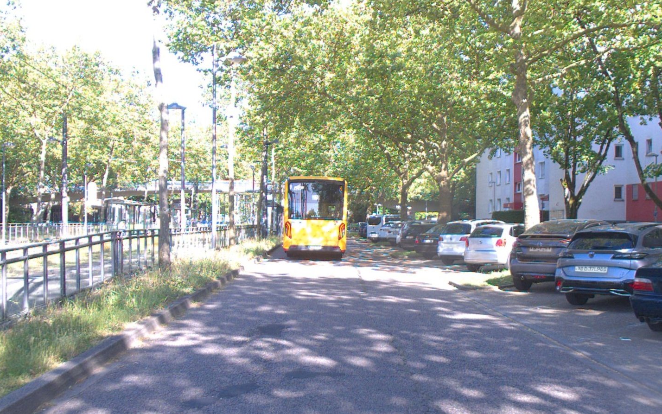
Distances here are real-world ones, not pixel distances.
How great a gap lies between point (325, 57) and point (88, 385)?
25.4m

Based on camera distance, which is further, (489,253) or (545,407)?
(489,253)

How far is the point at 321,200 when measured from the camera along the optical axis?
29.4 metres

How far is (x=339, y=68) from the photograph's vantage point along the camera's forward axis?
33.5 meters

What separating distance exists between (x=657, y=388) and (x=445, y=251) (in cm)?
2004

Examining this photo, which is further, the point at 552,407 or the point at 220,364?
the point at 220,364

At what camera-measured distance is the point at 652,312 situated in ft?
32.8

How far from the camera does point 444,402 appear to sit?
21.2ft

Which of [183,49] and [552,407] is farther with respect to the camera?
[183,49]

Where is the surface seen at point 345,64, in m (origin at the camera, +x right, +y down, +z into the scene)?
(0.57, -5.47, 30.15)

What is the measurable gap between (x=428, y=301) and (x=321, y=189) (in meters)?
15.1

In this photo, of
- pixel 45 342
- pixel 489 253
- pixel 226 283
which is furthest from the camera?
pixel 489 253

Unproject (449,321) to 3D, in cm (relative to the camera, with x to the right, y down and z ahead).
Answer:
(185, 170, 1163)

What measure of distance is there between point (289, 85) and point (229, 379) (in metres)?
27.8

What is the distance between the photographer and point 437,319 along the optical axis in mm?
11941

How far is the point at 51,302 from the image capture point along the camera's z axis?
34.8 feet

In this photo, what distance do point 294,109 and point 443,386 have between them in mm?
29840

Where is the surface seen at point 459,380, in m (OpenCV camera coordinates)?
(1.27, 1.63, 7.37)

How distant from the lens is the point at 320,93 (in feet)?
109

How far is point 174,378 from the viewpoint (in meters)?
7.19

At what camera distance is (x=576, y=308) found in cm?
1307

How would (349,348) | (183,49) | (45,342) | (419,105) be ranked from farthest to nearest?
(419,105) → (183,49) → (349,348) → (45,342)

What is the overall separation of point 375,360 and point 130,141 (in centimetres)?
5097
